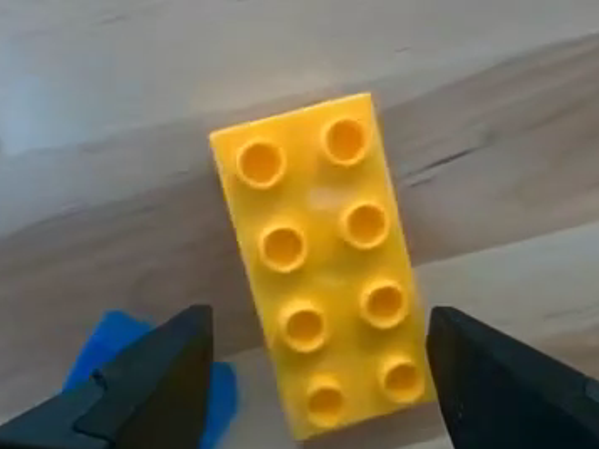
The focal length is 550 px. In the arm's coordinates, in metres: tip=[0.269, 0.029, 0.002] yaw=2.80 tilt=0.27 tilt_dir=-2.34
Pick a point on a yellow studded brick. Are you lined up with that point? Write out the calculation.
Yellow studded brick: at (322, 263)
Spot straight below the gripper: (330, 334)
Offset right in the image ≈ -0.002 m
Offset up in the image ≈ 0.014 m
Image right, in the arm's axes = (cos(yaw), sin(yaw)) = (cos(2.80), sin(2.80)) = (-0.942, 0.335)
Image up, in the arm's axes = (-sin(yaw), cos(yaw)) = (-0.335, -0.942)
Move = offset right × image right + offset up × image up = -0.002 × (-0.942, 0.335) + 0.014 × (-0.335, -0.942) = (-0.003, -0.014) m
Goal = tip + move = (0.269, 0.029) + (-0.003, -0.014) = (0.266, 0.015) m
Length of the move = √((-0.003)² + (-0.014)²) = 0.014 m
Lined up (within 0.02 m)? 0.014 < 0.02, so yes
